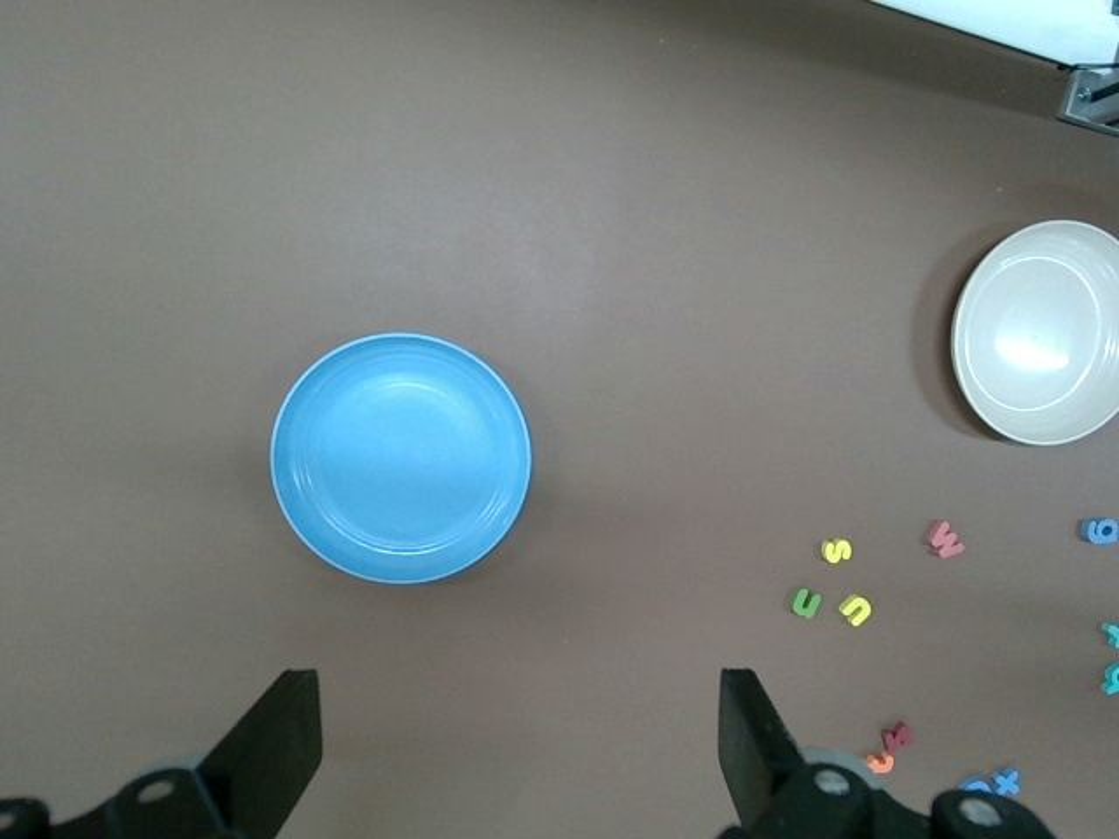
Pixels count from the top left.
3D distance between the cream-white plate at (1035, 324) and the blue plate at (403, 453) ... 57 cm
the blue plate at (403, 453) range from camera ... 54 cm
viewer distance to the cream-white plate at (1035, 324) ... 61 cm
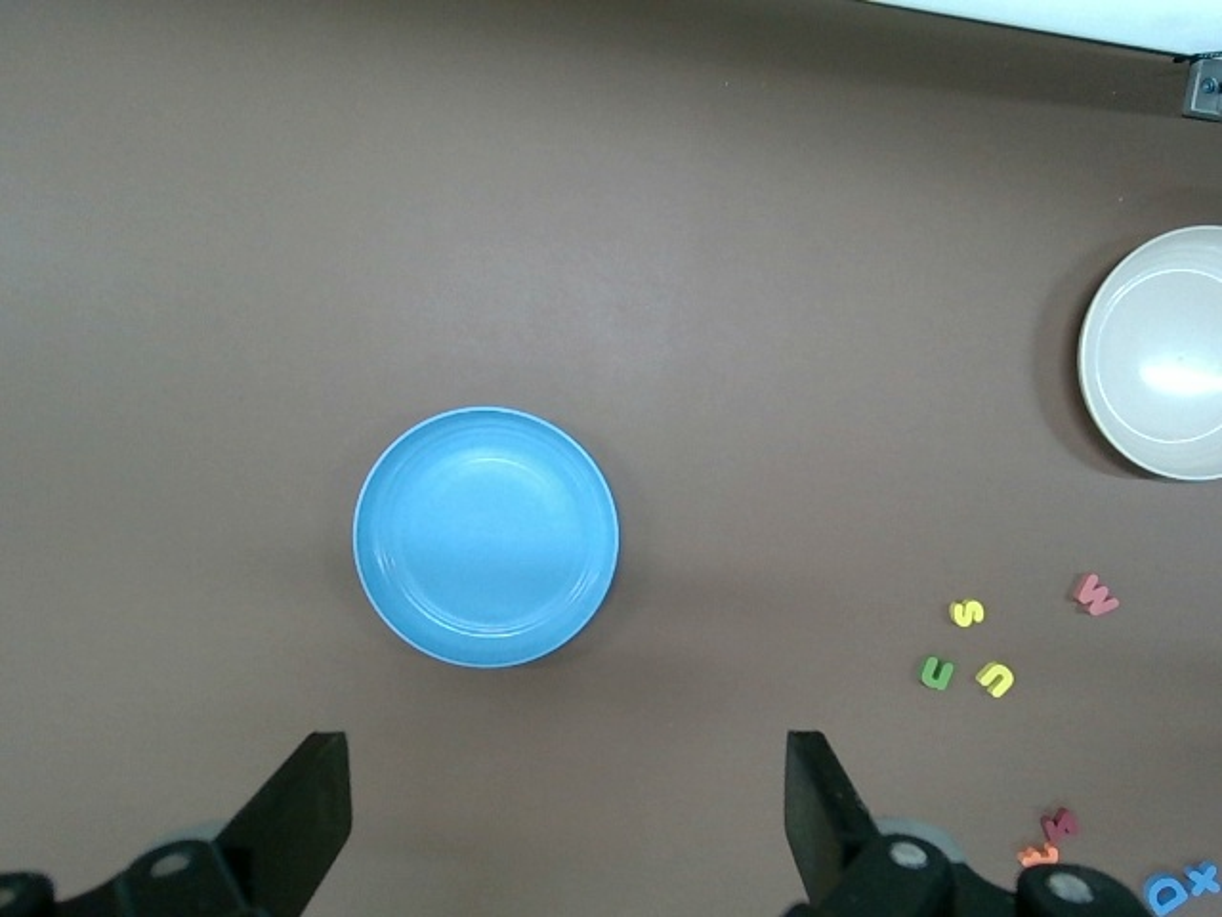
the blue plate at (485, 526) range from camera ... 57 cm
